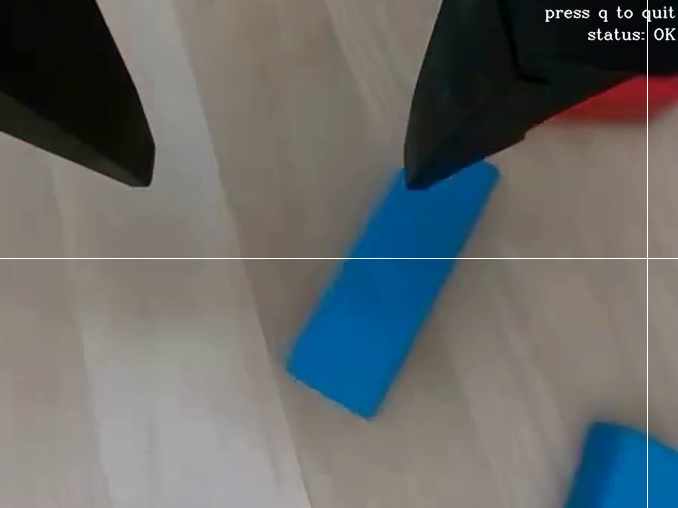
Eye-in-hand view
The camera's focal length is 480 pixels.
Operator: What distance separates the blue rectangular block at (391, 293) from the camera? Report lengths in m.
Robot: 0.121m
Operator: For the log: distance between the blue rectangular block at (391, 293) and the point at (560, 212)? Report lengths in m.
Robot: 0.063m
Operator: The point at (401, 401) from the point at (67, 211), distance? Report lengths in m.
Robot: 0.107m
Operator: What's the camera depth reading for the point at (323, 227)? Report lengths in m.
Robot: 0.137m
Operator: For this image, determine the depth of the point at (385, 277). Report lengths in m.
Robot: 0.123m
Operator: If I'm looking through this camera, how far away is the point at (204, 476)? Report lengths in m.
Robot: 0.117m
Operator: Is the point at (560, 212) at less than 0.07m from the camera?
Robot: No
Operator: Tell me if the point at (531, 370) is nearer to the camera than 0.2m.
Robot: Yes
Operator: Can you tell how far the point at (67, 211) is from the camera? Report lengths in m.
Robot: 0.131m
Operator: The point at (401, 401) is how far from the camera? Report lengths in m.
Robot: 0.127m
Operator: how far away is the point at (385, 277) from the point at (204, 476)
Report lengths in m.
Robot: 0.068m
